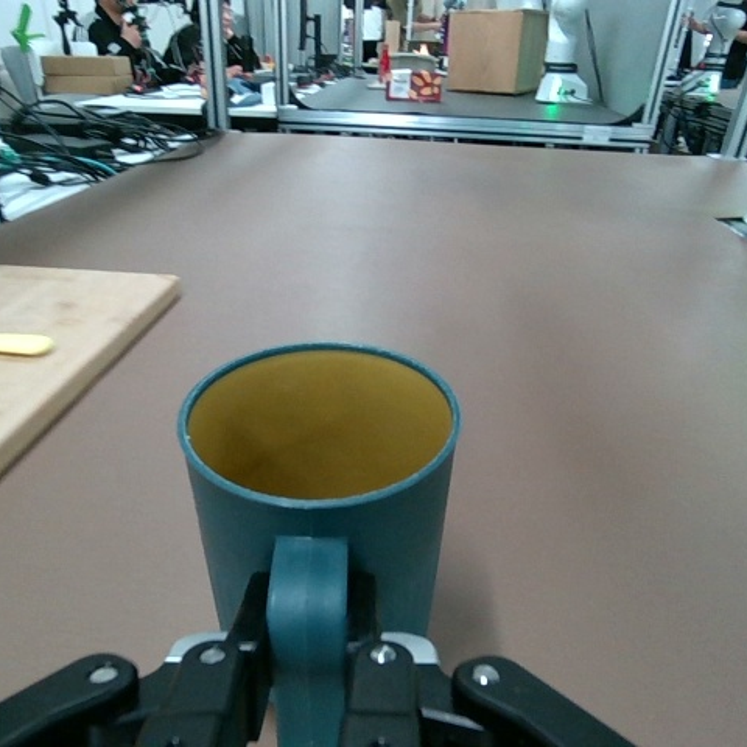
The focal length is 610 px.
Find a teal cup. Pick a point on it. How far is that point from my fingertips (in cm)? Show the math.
Where the fingertips would meet: pixel (311, 608), depth ≈ 16.4 cm
Teal cup: pixel (318, 444), depth ≈ 20.4 cm
Ahead = object depth − fingertip depth = 20.4 − 16.4 = 4.0 cm
Right of the fingertips ≈ 0.0 cm
Down from the fingertips ≈ -4.1 cm
Total distance = √(ahead² + right² + down²) = √(4.0² + 0.0² + (-4.1)²) = 5.7 cm
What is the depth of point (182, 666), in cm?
11.4
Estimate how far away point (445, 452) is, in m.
0.157
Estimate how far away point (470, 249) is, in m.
0.692
